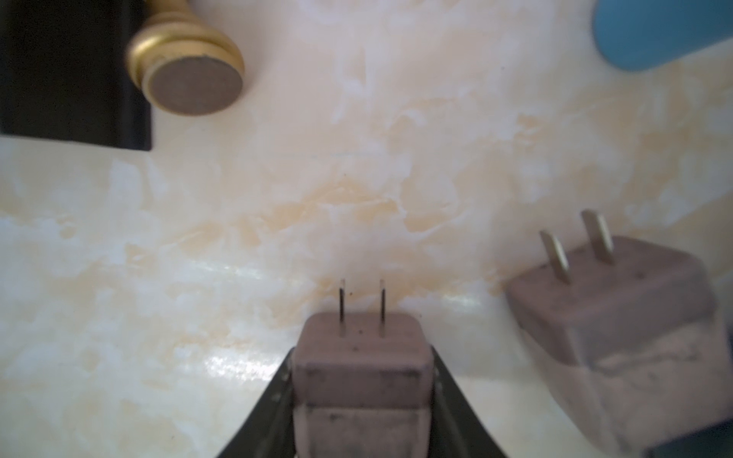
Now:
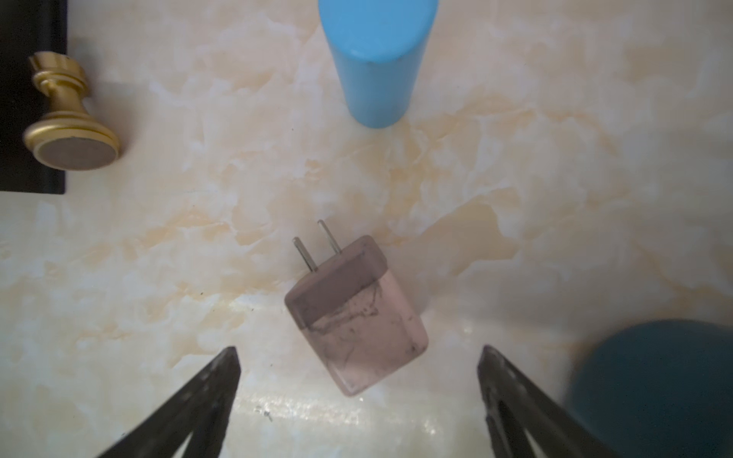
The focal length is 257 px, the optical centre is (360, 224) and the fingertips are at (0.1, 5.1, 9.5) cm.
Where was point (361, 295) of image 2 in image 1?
[683, 331]
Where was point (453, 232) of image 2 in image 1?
[717, 224]
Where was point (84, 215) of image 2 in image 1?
[181, 182]
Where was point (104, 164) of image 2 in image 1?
[219, 108]
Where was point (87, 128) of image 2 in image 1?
[220, 44]
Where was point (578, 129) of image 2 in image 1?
out of view
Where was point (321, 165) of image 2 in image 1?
[539, 123]
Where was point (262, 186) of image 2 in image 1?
[449, 150]
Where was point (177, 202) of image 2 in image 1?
[321, 169]
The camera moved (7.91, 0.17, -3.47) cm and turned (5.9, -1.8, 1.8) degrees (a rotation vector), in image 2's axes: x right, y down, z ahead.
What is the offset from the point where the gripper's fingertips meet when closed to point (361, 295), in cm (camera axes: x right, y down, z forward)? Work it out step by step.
Match in image 1: (683, 331)
Lens distortion: small
With the camera's turn undone = (683, 331) rotated by (-5.9, 1.8, -1.8) degrees = (726, 358)
Parallax in x = 726 − 361 = 365 px
Pixels from centre = 726 − 360 = 366 px
Depth = (focal length × move right − pixels from centre × move ahead) ÷ parallax = (257 × 7.91 − 366 × (-3.47)) ÷ 365 = (2032.87 − (-1270.02)) ÷ 365 = 3302.89 ÷ 365 = 9.0 cm
Right of the camera ≈ 0.0 cm
Down from the camera ≈ 2.3 cm
Offset = (right, down, depth) − fingertips = (0.0, 2.3, 9.0) − (0.1, 5.1, 9.5) = (-0.1, -2.8, -0.5) cm
Between the fingers? no
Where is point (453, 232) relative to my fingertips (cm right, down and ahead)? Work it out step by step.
Match in image 1: (717, 224)
Lens distortion: small
With the camera's turn undone = (717, 224) rotated by (-5.9, 1.8, -1.8) degrees = (743, 239)
Parallax in x = 743 − 453 = 290 px
Pixels from centre = 743 − 360 = 383 px
Depth = (focal length × move right − pixels from centre × move ahead) ÷ parallax = (257 × 7.91 − 383 × (-3.47)) ÷ 290 = (2032.87 − (-1329.01)) ÷ 290 = 3361.88 ÷ 290 = 11.6 cm
Right of the camera = (x − centre x) × depth ÷ focal length = (453 − 360) × 11.6 ÷ 257 = 4.2 cm
Down from the camera = (y − centre y) × depth ÷ focal length = (232 − 224) × 11.6 ÷ 257 = 0.4 cm
Offset = (right, down, depth) − fingertips = (4.2, 0.4, 11.6) − (0.1, 5.1, 9.5) = (4.1, -4.7, 2.1) cm
Between the fingers? no
